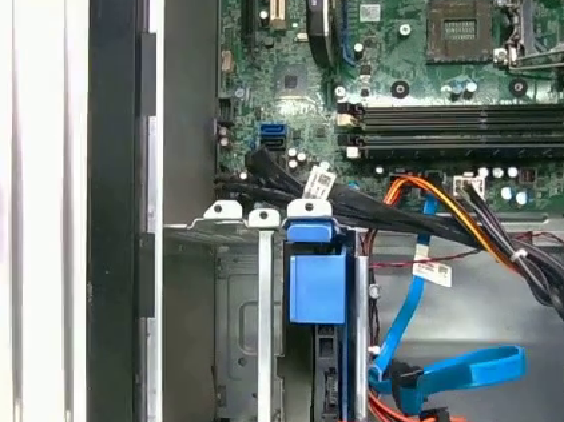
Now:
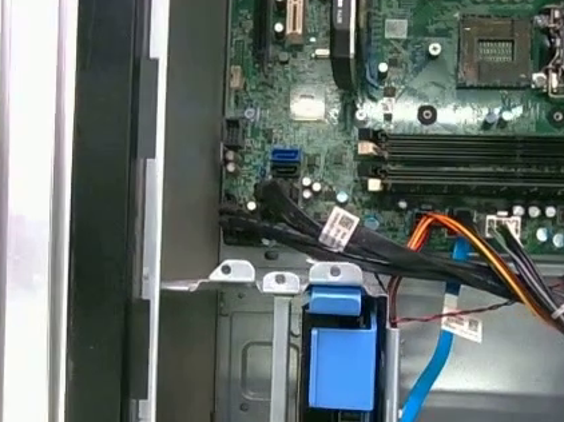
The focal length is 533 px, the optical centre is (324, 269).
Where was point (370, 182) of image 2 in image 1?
[349, 150]
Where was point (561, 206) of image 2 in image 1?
[523, 167]
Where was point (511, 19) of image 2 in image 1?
[473, 0]
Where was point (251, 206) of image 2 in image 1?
[243, 176]
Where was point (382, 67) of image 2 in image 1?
[358, 47]
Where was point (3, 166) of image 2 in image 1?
[17, 150]
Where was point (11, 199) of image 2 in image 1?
[25, 180]
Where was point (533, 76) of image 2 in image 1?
[495, 51]
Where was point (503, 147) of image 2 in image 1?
[468, 116]
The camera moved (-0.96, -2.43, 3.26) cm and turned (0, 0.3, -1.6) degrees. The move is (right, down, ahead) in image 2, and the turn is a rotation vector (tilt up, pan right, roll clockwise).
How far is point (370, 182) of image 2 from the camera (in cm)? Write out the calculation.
Match in image 1: (349, 150)
Lens distortion: small
Corrected for the turn = (349, 150) rotated by (0, -0.3, 1.6) degrees = (350, 151)
Disparity in y = 151 - 182 = -31 px
Pixels from centre = 151 - 269 = -118 px
Depth = (focal length × move down - pixels from centre × move ahead) / disparity = (533 × (-2.43) - (-118) × 3.26) / (-31) = (-1295.19 - (-384.68)) / (-31) = -910.51 / (-31) = 29.4 cm
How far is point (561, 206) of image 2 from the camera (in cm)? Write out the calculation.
Match in image 1: (523, 167)
Lens distortion: small
Corrected for the turn = (523, 167) rotated by (0, -0.3, 1.6) degrees = (523, 173)
Disparity in x = 523 - 561 = -38 px
Pixels from centre = 523 - 324 = 199 px
Depth = (focal length × move right - pixels from centre × move ahead) / disparity = (533 × (-0.96) - 199 × 3.26) / (-38) = (-511.68 - 648.74) / (-38) = -1160.42 / (-38) = 30.5 cm
